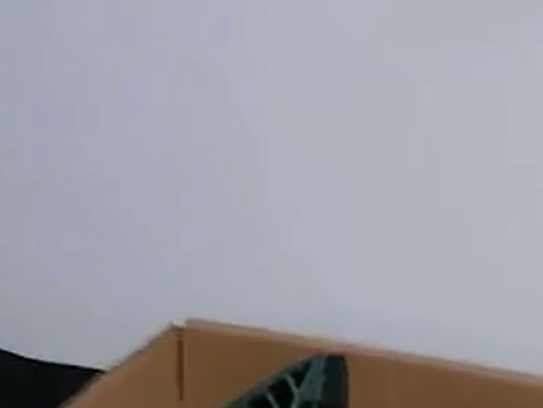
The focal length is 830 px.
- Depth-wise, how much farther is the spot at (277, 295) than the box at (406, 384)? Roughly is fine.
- 52 mm.
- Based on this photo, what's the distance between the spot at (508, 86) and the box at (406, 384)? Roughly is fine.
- 109 mm.
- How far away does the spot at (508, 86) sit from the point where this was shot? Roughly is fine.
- 280 mm.
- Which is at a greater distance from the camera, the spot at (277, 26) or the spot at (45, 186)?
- The spot at (45, 186).
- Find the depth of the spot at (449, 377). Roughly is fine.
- 275 mm.
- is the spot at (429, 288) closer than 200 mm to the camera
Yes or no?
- No.
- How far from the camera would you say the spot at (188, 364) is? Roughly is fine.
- 310 mm.
